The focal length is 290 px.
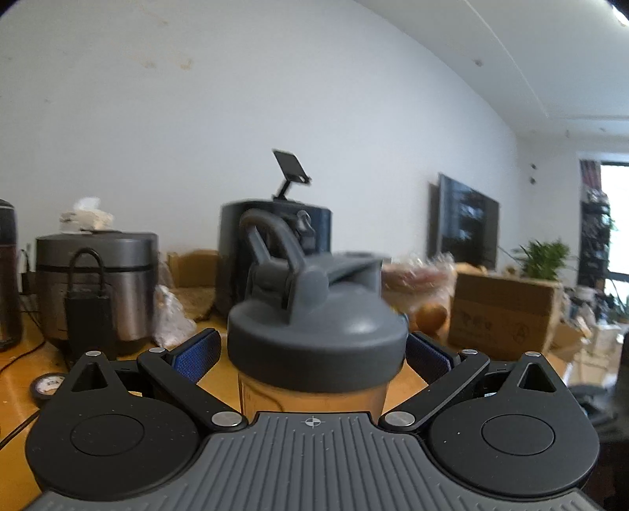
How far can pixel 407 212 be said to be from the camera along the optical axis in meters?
1.492

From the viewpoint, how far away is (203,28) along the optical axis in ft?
2.662

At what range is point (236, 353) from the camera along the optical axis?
0.410 feet

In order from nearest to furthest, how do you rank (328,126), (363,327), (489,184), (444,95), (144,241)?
(363,327) → (144,241) → (328,126) → (444,95) → (489,184)

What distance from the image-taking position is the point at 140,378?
8.3cm

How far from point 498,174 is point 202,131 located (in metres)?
2.428

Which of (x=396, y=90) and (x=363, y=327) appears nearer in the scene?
(x=363, y=327)

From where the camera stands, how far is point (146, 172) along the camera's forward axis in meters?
0.819

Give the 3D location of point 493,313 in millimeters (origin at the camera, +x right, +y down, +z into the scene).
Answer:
(376, 100, 519)

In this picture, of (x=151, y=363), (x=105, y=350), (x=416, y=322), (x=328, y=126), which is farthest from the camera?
(x=328, y=126)

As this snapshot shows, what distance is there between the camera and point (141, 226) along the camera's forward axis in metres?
0.835

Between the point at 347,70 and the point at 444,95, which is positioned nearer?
the point at 347,70

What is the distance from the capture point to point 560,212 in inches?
89.08

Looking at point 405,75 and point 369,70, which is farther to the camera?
point 405,75

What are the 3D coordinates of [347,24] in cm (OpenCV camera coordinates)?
(18.3, -128.4, 116.0)

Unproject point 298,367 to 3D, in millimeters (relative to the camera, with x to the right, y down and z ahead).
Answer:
(-6, 40, 110)

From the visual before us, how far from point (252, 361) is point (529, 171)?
3.585 meters

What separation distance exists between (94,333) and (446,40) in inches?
87.72

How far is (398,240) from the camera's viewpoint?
148.2cm

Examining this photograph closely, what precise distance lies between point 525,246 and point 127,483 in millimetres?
3456

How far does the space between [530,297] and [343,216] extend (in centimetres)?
91.3

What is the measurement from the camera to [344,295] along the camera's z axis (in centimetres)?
13.3

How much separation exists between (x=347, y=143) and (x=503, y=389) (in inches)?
51.85
